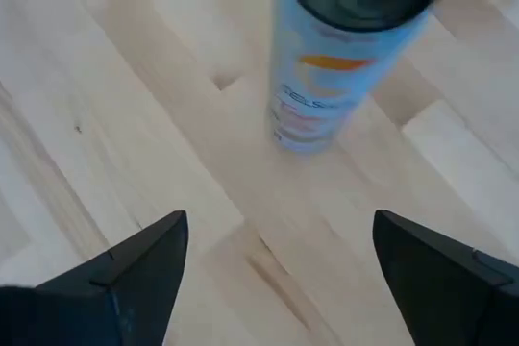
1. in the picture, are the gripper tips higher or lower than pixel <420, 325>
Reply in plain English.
In the picture, the gripper tips appear higher than pixel <420, 325>.
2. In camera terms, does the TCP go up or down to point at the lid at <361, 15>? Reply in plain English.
Go up.
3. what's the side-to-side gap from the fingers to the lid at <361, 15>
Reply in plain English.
That's 2 centimeters right.
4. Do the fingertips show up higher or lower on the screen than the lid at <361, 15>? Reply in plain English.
In the image, the fingertips appear lower than the lid at <361, 15>.
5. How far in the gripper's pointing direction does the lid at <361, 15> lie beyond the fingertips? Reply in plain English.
Close to 1 centimeter.
